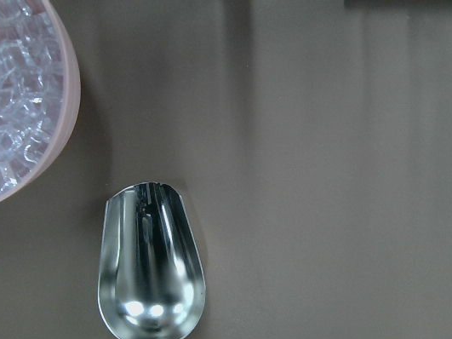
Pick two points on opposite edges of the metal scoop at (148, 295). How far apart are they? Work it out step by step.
True size ≈ 9.6 cm
Edges: (98, 295), (204, 295)
Size in the image = 204 - 98 = 106 px
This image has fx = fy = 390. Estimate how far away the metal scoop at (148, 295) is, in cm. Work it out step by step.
Depth = focal length * true size / size in the image = 390 * 9.6 / 106 = 35.3 cm
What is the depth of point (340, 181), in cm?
37.5
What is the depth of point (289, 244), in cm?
38.5
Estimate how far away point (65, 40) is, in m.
0.27
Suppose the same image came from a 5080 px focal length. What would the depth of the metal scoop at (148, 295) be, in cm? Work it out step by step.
Depth = focal length * true size / size in the image = 5080 * 9.6 / 106 = 460.1 cm
